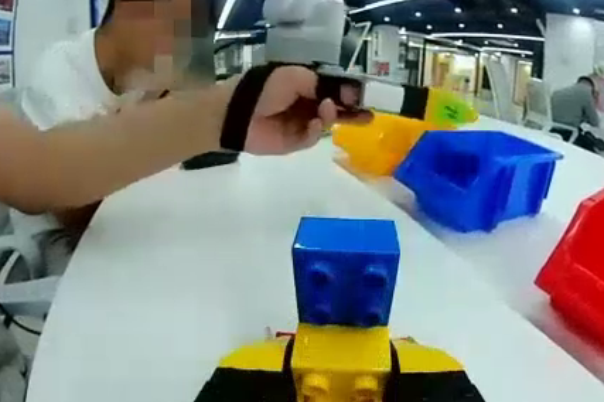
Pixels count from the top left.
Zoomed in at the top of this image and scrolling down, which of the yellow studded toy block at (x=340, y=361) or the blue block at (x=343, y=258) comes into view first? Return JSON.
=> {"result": "the blue block"}
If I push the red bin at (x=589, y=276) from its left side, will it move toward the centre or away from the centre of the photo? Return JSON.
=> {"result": "away from the centre"}
